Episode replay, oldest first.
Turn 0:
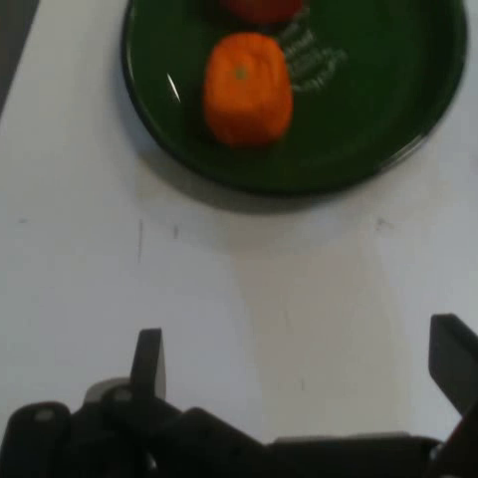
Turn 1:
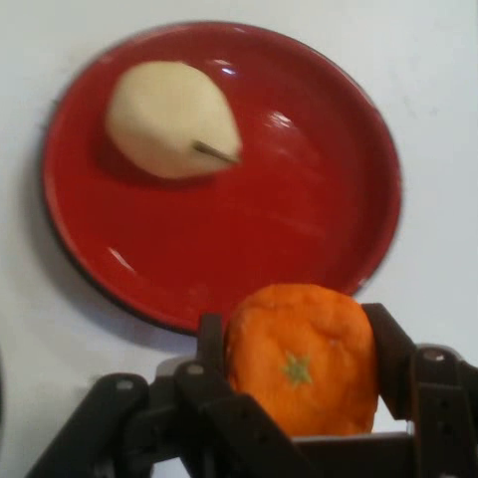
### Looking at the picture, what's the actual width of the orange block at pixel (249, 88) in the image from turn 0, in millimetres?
57 mm

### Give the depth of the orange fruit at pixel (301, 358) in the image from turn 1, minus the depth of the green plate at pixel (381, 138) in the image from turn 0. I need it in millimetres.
-228 mm

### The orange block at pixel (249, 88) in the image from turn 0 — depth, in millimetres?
373 mm

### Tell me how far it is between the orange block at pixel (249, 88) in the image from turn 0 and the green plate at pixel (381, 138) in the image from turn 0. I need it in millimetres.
91 mm

